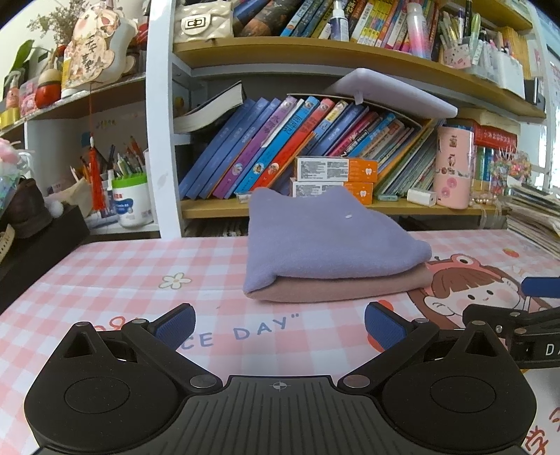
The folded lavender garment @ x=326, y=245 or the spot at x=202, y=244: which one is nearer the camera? The folded lavender garment @ x=326, y=245
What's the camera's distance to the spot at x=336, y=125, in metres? 0.449 m
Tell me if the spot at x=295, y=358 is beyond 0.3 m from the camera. No
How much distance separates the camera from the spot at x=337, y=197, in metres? 0.385 m
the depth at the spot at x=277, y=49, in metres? 0.351 m
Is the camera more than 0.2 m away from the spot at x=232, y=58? Yes
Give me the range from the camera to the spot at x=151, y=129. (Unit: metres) 0.343 m
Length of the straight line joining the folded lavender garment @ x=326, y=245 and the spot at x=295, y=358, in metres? 0.114 m
